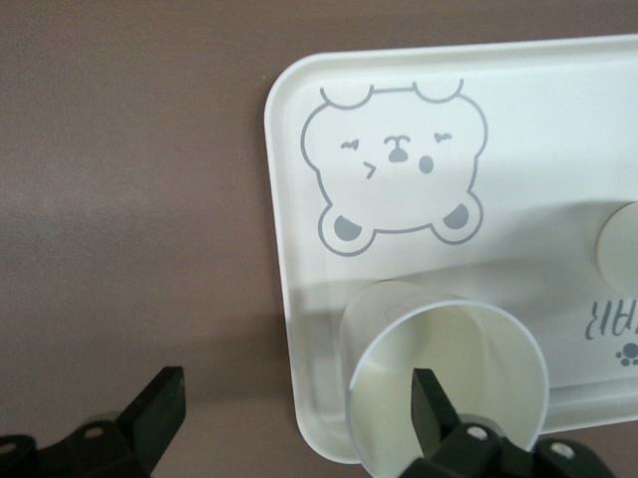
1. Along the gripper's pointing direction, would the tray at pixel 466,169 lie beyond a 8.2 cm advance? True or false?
false
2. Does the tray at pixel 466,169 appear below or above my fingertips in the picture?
above
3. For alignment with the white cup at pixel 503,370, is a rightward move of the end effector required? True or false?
true
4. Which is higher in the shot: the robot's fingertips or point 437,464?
the robot's fingertips
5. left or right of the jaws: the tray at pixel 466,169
right
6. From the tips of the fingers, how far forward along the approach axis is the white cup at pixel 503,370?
1.2 cm
